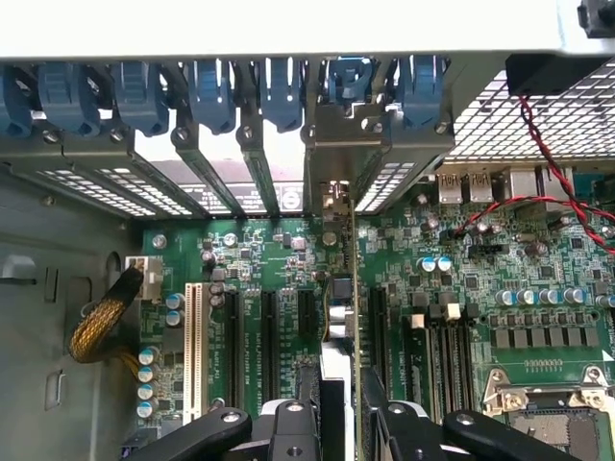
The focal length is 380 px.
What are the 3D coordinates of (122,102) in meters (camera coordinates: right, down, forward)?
(-0.052, -0.037, 0.105)

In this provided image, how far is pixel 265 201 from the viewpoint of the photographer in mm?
190

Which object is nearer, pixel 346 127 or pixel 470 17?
pixel 470 17

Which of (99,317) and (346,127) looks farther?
(99,317)

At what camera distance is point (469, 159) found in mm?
197

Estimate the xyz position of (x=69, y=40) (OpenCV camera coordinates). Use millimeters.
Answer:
(-48, -40, 76)

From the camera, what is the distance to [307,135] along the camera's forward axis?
0.388 feet

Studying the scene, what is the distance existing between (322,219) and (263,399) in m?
0.107

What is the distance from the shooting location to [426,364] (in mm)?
212

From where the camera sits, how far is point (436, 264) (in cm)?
21.8

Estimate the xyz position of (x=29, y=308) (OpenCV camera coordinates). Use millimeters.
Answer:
(-104, 28, 140)

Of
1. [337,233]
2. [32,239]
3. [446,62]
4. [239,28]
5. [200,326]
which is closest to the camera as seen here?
[239,28]

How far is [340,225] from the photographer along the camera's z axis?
216 millimetres

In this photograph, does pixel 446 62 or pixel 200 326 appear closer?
pixel 446 62

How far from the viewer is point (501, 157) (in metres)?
0.193

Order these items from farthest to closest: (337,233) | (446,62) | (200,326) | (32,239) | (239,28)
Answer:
(337,233)
(200,326)
(32,239)
(446,62)
(239,28)

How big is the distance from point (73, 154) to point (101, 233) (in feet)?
0.280

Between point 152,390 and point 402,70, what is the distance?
7.84 inches

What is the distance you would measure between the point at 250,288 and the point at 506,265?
0.152 m

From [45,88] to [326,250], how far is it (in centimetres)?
15.5

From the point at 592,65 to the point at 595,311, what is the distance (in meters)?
0.187

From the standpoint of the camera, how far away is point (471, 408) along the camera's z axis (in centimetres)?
20.8

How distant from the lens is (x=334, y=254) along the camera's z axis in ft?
0.732
